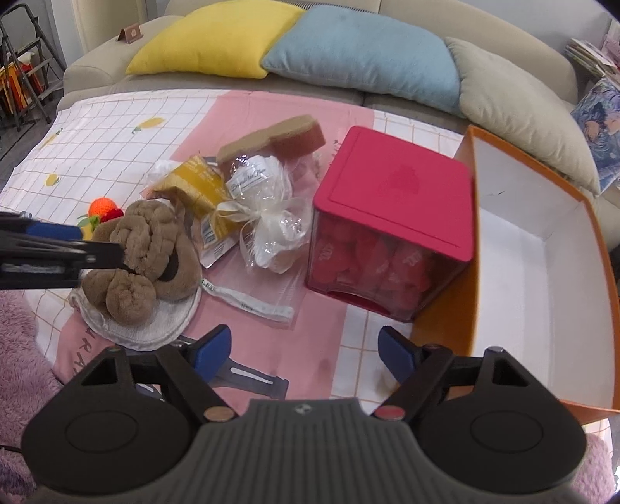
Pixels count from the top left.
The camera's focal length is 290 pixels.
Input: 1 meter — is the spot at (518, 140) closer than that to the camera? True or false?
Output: True
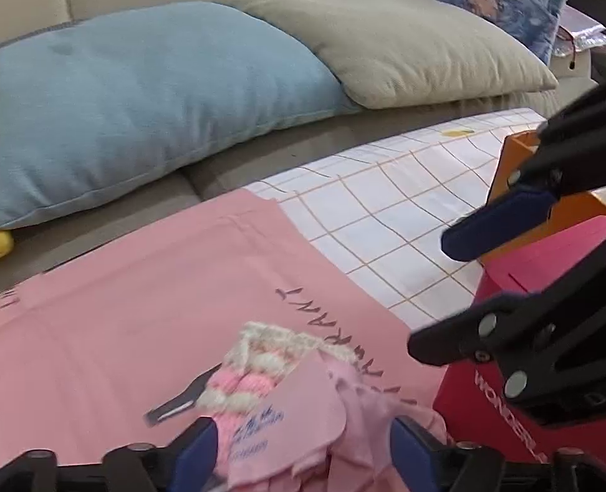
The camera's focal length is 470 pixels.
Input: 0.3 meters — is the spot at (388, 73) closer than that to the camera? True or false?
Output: False
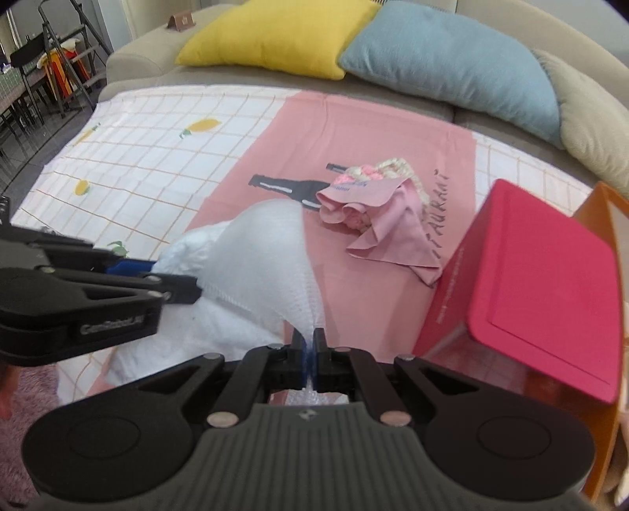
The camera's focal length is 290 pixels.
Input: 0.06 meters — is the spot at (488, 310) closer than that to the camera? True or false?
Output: False
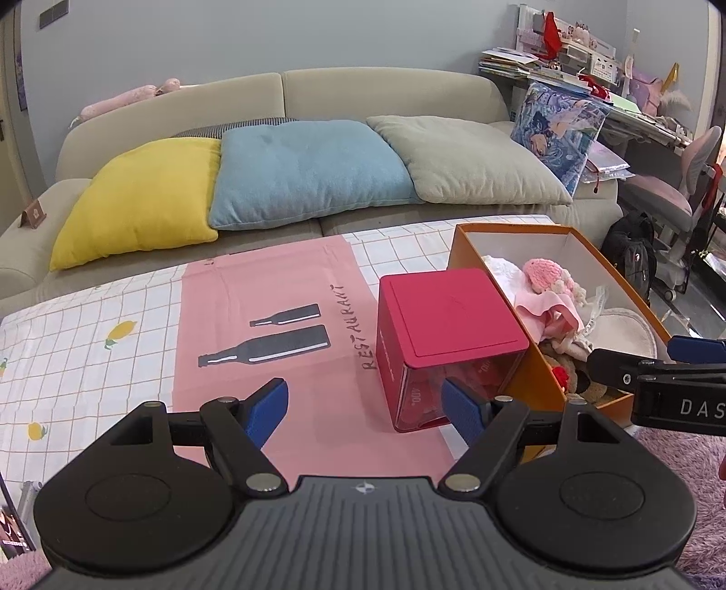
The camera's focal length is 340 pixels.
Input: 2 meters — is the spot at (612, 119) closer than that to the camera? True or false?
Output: True
